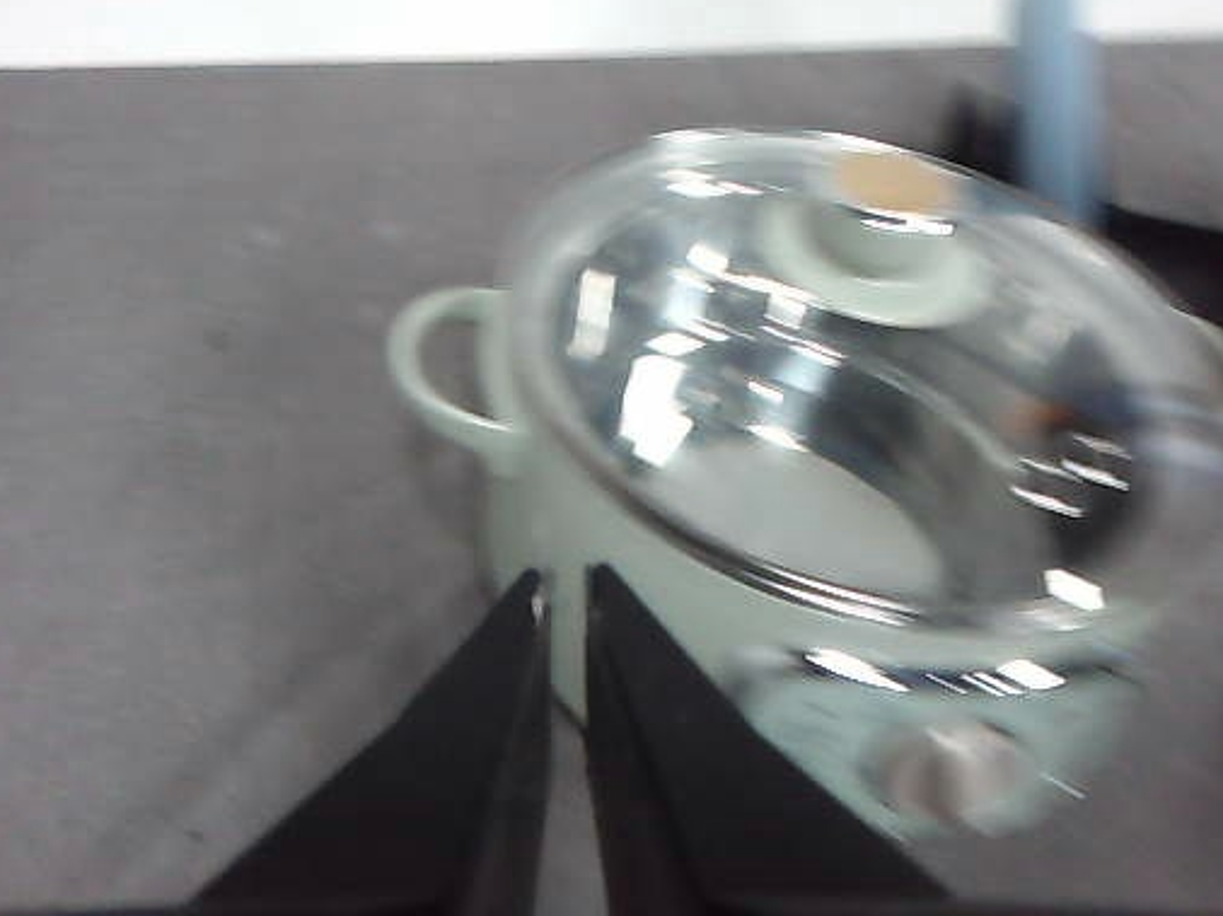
[request] For an observer way out past the knob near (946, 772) and the lid, facing the camera, which would be the background object, the knob or the lid?
[reply] The knob.
[request] When resizing the outline of the lid to match the knob, would a scale factor above 1 be an error?
[reply] Yes.
[request] In OpenGL-style texture coordinates with v = 0 at the bottom of the image, which has the smaller v, the knob or the lid?
[reply] The knob.
[request] Which one would leave more free room on a small plate if set down on it, the lid or the knob?
[reply] The knob.
[request] A gripper starting at the camera moves straight at a fixed speed. Which of the knob or the lid takes more time to reach?
[reply] The lid.
[request] If you read the image row by row starting at the top edge, which of the lid or the knob comes up first?
[reply] The lid.
